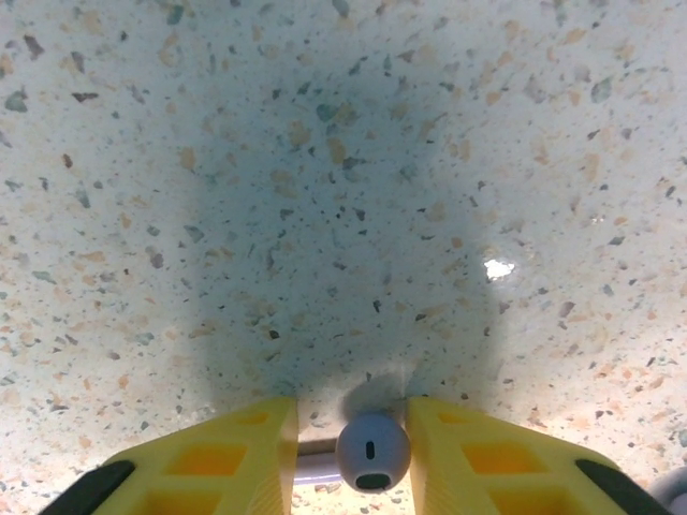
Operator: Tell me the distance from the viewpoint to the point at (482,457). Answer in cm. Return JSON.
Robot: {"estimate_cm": 7.1}
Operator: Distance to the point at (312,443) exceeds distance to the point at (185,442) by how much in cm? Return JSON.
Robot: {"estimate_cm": 2.6}
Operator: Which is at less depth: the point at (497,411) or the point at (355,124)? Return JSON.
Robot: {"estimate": "point at (355,124)"}
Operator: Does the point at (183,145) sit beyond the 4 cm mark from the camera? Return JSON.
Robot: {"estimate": true}
